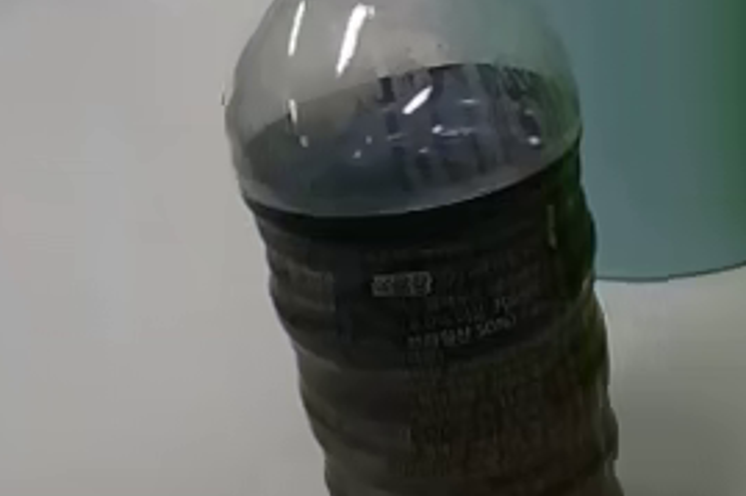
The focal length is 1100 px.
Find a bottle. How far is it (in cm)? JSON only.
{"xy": [428, 242], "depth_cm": 19.1}
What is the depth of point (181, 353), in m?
0.382
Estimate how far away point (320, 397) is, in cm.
22.0
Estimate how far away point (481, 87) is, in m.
0.190
